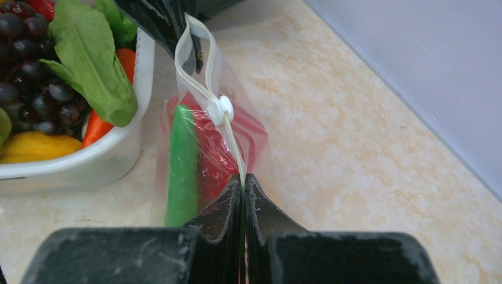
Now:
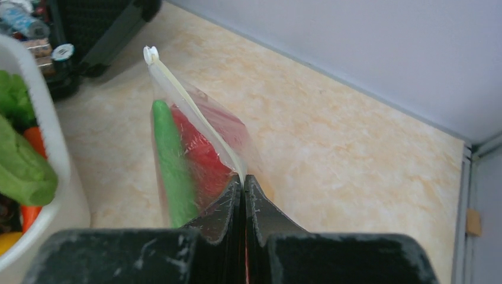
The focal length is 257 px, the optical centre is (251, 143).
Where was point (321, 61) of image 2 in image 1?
[414, 96]
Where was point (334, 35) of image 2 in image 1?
[443, 75]
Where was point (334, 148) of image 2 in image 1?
[395, 191]
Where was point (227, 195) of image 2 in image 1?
on the gripper
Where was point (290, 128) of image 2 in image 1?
[357, 151]
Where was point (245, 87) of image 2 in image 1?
[327, 92]
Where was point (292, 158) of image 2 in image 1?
[348, 182]
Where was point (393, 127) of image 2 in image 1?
[467, 196]
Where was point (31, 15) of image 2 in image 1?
out of view
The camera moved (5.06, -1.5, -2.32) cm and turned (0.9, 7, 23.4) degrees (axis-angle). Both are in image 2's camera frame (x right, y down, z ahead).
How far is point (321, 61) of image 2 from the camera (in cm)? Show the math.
In image 1: (414, 96)
Lens distortion: small
Without the rotation = (414, 96) rotated by (-0.9, -7, -23.4) degrees = (345, 52)
Disparity in x = 345 - 321 = 24 px
Pixels from centre = 345 - 251 = 94 px
Depth = (focal length × move right - pixels from centre × move ahead) / disparity = (257 × 5.06 - 94 × (-2.32)) / 24 = (1300.42 - (-218.08)) / 24 = 1518.5 / 24 = 63.3 cm
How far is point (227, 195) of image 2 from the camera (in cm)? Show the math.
In image 1: it moves with the camera, so can't triangulate
Estimated depth ≈ 10.8 cm
